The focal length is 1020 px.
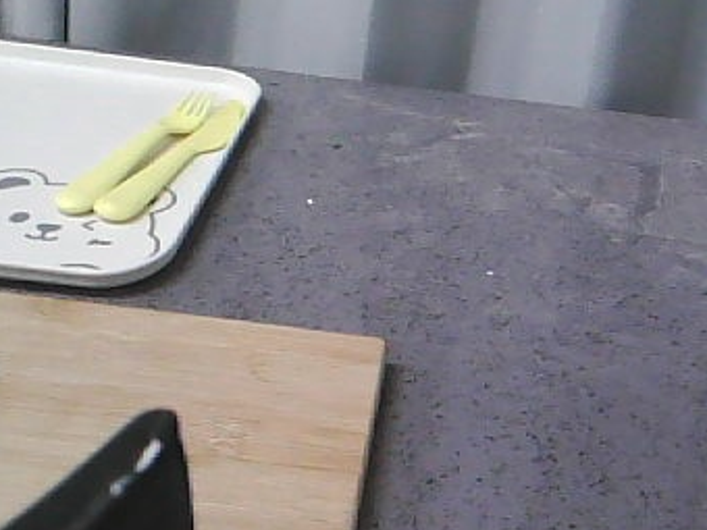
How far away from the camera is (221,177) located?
609mm

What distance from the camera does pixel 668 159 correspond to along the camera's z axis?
0.68m

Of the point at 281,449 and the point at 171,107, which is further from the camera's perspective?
the point at 171,107

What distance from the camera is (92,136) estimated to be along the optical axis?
634mm

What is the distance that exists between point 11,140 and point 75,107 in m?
0.06

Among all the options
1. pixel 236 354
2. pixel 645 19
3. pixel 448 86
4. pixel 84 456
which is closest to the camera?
pixel 84 456

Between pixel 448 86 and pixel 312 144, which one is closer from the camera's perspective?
pixel 312 144

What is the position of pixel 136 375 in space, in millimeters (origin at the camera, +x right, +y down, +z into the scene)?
(-86, 43, 425)

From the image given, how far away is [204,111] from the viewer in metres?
0.67

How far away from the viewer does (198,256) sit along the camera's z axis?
53.3cm

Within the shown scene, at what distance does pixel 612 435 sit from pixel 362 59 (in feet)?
1.36

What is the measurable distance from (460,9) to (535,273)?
0.905ft

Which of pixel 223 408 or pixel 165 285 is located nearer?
pixel 223 408

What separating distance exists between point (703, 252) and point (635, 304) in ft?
0.26

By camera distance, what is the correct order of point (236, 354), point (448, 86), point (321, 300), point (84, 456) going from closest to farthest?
1. point (84, 456)
2. point (236, 354)
3. point (321, 300)
4. point (448, 86)

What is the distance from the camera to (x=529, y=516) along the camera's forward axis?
0.39 metres

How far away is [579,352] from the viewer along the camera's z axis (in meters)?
0.48

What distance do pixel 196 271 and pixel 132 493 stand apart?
1.397 ft

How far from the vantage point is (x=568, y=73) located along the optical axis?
74.4 centimetres

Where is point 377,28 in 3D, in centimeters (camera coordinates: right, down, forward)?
(1.7, -17.5, 74.8)

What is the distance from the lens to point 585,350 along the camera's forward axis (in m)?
0.48

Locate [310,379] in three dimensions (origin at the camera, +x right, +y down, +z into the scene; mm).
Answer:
(-17, 47, 427)

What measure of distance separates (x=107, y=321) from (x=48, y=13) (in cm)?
39.4
